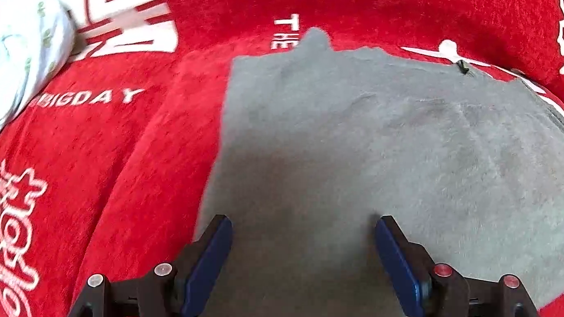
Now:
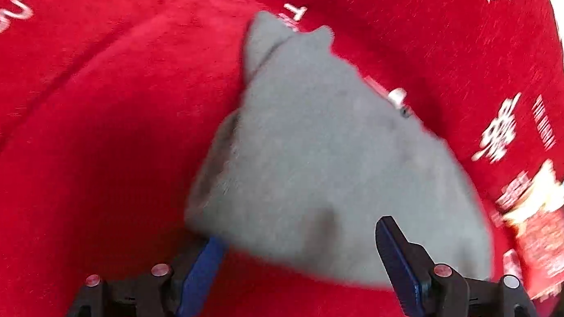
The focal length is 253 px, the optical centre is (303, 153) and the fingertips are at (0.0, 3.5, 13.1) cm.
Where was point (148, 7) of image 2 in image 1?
[139, 116]
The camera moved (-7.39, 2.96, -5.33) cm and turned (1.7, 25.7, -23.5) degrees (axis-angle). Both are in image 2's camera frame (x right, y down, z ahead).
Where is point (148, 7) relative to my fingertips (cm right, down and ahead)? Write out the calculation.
Same point in image 1: (139, 116)
Lens distortion: large, but it mostly cancels out here
With the camera's turn undone = (139, 116) rotated by (-1.7, -25.7, 23.5) degrees = (-49, -22)
Parallax in x = -49 - 148 = -197 px
Pixels from centre = -49 - 303 = -352 px
Depth = (focal length × move right - pixels from centre × move ahead) / parallax = (253 × (-7.39) - (-352) × (-5.33)) / (-197) = (-1869.67 - 1876.16) / (-197) = -3745.83 / (-197) = 19.0 cm
Right of the camera ≈ -15.9 cm
Down from the camera ≈ -15.0 cm
Offset = (right, down, depth) - fingertips = (-15.9, -15.0, 19.0) - (0.0, 3.5, 13.1) = (-15.9, -18.5, 5.9) cm
Would closing now pinch that exact spot? no
